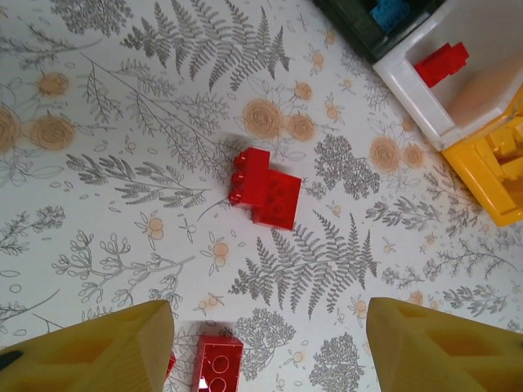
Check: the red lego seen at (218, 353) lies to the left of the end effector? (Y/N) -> Y.
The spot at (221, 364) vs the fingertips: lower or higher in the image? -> Lower.
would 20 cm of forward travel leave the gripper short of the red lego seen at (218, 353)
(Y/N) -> N.
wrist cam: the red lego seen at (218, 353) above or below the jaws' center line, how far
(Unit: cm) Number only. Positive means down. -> 14.3
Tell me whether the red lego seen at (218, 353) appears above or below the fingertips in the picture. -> Below.
